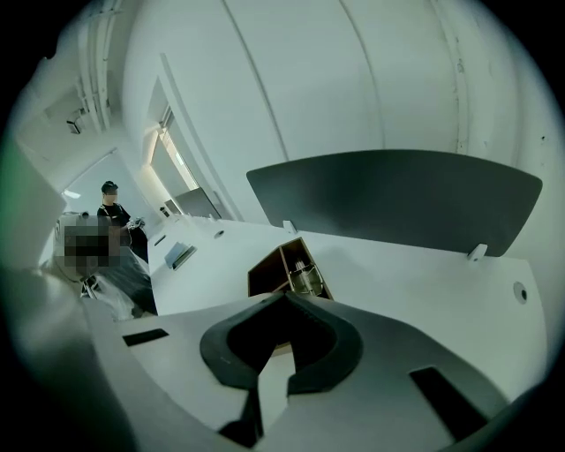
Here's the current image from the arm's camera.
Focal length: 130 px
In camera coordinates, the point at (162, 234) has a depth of 119 centimeters.
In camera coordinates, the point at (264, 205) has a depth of 48 centimeters.
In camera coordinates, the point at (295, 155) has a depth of 42 centimeters.
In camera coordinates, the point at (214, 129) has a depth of 48 centimeters.
